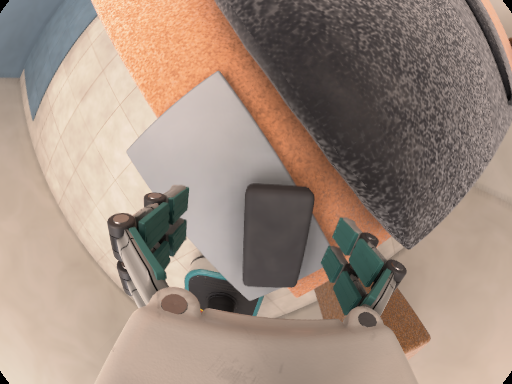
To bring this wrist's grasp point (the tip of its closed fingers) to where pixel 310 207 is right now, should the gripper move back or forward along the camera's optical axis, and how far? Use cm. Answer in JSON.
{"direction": "forward", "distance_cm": 3.3}

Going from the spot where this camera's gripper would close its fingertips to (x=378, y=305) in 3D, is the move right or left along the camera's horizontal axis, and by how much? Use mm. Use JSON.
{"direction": "right", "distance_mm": 47}

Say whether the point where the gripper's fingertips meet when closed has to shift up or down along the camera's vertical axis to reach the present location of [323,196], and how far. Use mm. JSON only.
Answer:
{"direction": "up", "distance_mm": 25}

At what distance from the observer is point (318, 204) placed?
22.0 centimetres

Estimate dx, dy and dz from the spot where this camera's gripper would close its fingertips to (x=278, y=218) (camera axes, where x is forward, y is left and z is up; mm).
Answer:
(36, -18, 4)

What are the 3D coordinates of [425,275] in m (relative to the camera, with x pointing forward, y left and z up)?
(0.785, -1.105, -0.545)

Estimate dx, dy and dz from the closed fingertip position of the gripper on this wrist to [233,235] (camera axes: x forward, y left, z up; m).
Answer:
(0.077, 0.031, -0.023)

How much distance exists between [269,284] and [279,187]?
0.12 m

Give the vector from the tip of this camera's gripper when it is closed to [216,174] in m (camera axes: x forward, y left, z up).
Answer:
(0.054, 0.047, 0.049)

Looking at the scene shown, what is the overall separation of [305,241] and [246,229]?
2.53 inches

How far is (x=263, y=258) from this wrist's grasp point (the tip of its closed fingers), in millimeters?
67

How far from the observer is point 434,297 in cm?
62.5

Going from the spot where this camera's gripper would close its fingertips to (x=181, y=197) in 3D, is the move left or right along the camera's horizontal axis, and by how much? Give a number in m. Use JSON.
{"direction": "left", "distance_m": 0.055}

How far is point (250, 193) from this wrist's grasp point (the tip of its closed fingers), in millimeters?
43

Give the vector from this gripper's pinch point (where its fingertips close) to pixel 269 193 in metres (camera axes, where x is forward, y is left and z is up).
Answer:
(0.030, -0.009, 0.029)

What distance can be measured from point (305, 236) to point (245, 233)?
0.206 feet

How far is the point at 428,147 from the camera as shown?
126mm

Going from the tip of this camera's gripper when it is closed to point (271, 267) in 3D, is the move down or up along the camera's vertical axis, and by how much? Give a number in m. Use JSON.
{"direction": "down", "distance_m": 0.056}

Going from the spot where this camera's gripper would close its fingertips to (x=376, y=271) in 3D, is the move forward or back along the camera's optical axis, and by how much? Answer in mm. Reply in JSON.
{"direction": "back", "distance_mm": 61}

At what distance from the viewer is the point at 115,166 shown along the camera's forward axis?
3.070 feet
